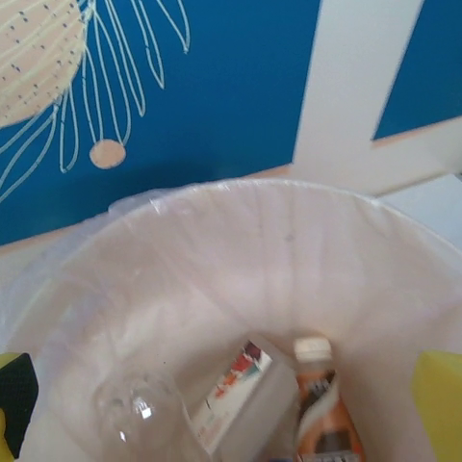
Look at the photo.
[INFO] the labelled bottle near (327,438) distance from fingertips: 24.4 cm
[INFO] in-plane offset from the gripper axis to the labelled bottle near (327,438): right 8.3 cm; down 19.5 cm
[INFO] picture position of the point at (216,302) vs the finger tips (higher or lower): higher
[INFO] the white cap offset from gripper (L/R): right 7.7 cm
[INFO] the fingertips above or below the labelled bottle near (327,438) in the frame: above
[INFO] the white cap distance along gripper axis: 17.5 cm
